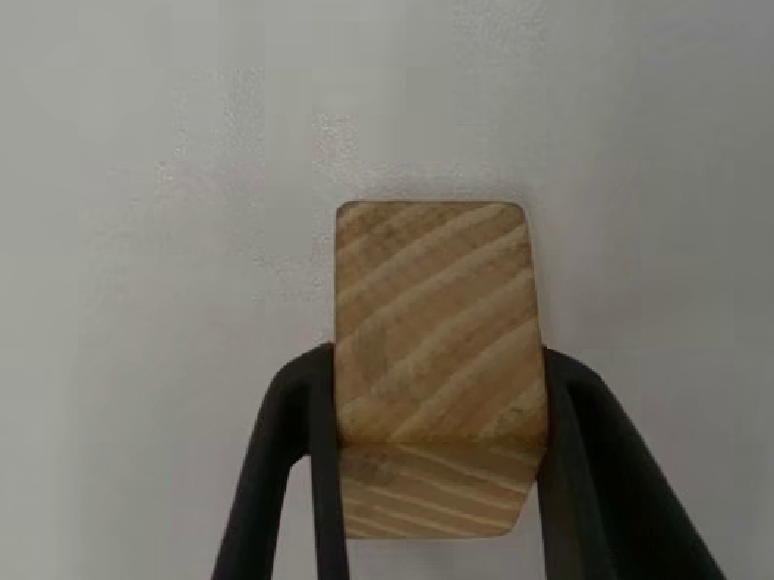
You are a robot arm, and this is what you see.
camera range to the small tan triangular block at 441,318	0.12 meters
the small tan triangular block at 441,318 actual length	0.05 meters
